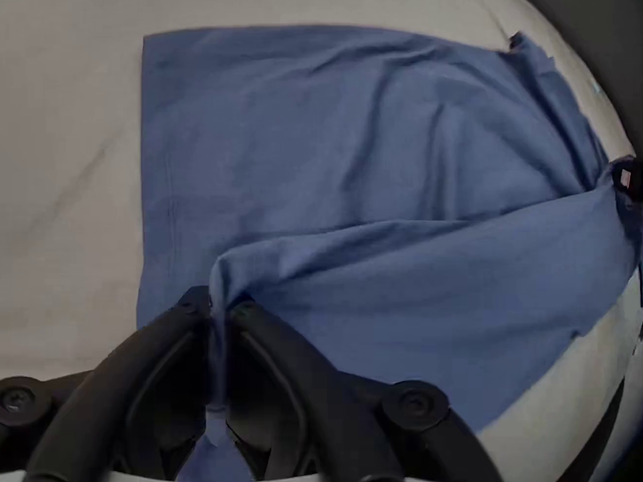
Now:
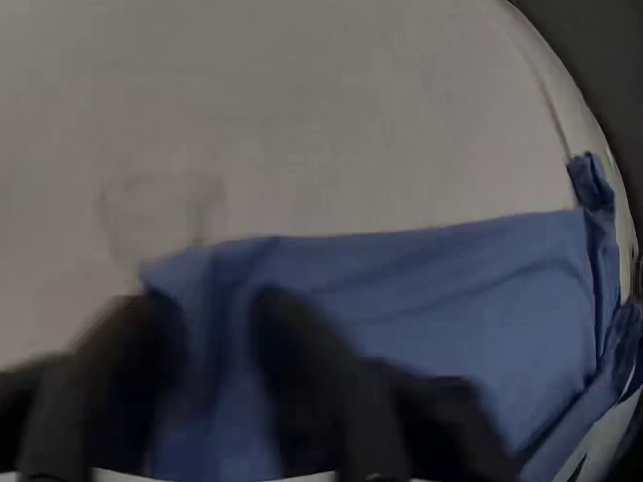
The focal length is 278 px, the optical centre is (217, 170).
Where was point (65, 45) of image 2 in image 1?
[102, 24]
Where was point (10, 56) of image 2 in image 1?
[63, 36]
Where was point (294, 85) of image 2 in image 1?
[248, 26]
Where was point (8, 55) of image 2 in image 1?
[60, 35]
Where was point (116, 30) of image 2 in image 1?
[135, 12]
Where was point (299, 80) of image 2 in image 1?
[252, 23]
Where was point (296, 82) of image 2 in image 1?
[250, 24]
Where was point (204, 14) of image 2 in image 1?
out of view
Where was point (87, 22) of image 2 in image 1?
[115, 11]
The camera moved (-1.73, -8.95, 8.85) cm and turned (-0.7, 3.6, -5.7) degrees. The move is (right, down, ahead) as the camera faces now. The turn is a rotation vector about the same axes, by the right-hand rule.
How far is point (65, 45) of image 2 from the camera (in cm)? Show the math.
Same point in image 1: (102, 24)
Lens distortion: too large to triangulate
Depth by eye ≈ 17.2 cm
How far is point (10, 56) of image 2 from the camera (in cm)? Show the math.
Same point in image 1: (63, 36)
Lens distortion: too large to triangulate
Depth by eye ≈ 16.9 cm
